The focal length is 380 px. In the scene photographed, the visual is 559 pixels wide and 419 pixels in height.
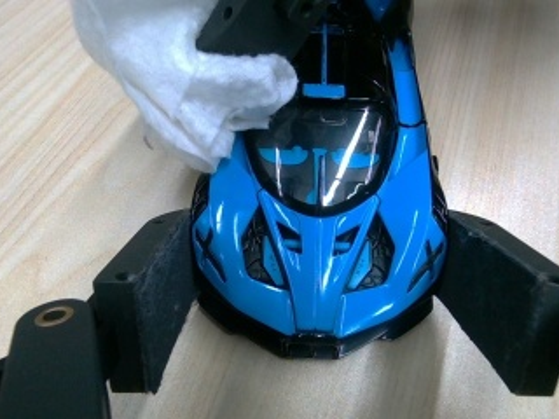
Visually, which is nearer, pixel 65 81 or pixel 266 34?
pixel 266 34

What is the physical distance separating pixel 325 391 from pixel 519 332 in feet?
0.17

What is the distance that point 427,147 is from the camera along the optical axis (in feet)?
0.31

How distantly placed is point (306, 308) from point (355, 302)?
13 mm

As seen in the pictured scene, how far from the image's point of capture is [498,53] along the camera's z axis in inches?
6.31

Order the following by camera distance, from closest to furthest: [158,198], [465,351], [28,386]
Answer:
[28,386], [465,351], [158,198]

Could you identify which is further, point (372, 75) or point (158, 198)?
point (158, 198)

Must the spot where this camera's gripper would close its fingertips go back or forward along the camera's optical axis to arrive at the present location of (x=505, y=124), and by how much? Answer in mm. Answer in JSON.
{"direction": "forward", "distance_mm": 29}

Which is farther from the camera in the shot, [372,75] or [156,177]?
[156,177]

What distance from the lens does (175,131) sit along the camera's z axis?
3.72 inches

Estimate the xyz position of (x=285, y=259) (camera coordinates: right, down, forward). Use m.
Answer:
(0.001, 0.011, 0.083)

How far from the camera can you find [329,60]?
0.10 metres

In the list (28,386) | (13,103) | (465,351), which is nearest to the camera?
(28,386)

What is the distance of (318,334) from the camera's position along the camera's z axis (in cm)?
9.2

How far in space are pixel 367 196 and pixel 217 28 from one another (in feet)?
0.17

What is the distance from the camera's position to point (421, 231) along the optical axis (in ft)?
0.28

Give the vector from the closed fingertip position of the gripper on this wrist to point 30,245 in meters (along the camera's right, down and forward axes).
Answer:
(-0.090, 0.004, 0.007)

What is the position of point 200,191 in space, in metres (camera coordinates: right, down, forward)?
(-0.019, -0.005, 0.094)

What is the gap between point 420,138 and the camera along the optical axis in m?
0.09

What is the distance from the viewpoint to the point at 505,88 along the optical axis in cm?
15.1

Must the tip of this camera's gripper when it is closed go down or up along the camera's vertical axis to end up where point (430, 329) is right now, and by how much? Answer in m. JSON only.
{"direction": "down", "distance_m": 0.027}

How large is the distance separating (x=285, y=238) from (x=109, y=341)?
0.04 metres

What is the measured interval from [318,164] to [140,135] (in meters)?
0.08

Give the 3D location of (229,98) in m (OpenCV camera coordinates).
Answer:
(-0.012, -0.027, 0.092)

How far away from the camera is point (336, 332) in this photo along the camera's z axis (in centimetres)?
9.2

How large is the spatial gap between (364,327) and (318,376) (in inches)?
0.83

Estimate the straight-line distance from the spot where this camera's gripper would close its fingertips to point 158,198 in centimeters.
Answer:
5.5
